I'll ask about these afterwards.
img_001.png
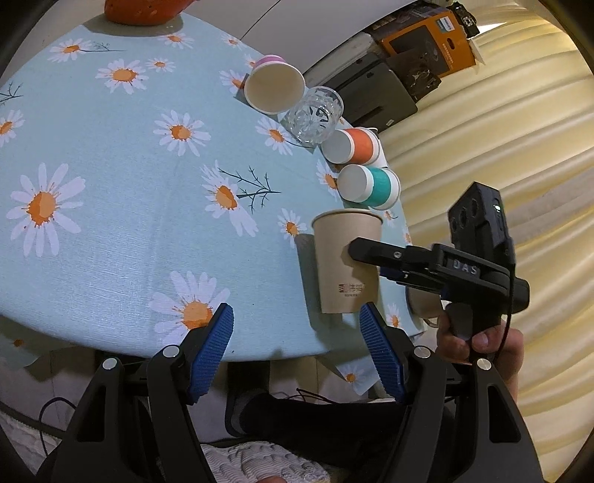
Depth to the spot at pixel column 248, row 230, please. About 0.189 meters
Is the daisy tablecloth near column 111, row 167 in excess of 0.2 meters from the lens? No
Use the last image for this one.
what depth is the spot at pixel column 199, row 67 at About 0.203 meters
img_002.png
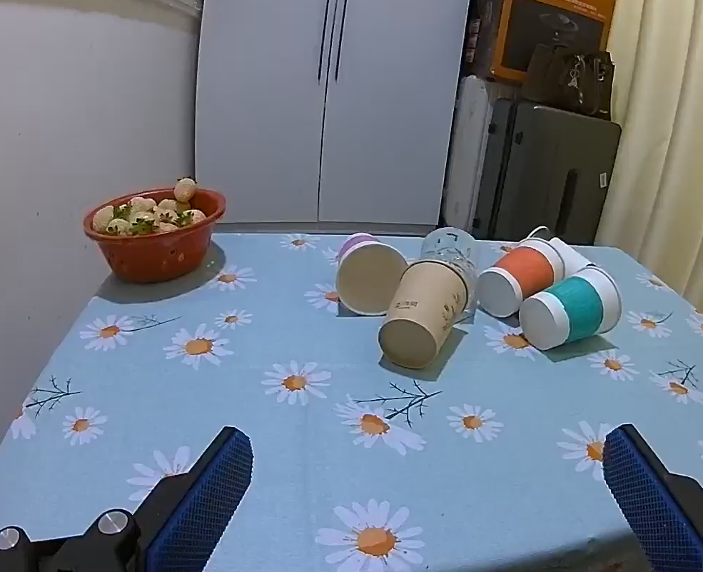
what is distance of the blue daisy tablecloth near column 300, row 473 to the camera About 0.267 meters
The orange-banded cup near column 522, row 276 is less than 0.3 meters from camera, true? No
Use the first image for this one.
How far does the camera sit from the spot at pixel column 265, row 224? About 0.205 meters
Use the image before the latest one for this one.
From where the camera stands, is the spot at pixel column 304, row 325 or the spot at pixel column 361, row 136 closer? The spot at pixel column 304, row 325
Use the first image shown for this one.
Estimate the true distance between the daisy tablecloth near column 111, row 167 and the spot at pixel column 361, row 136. About 0.339 meters
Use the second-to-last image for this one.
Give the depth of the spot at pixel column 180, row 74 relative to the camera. About 0.178 meters
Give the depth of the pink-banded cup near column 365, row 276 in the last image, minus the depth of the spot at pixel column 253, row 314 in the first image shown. 0.268 meters
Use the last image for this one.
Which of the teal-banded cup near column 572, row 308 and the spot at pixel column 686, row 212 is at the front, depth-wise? The teal-banded cup near column 572, row 308
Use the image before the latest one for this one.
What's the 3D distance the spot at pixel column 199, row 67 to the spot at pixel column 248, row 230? About 0.229 meters
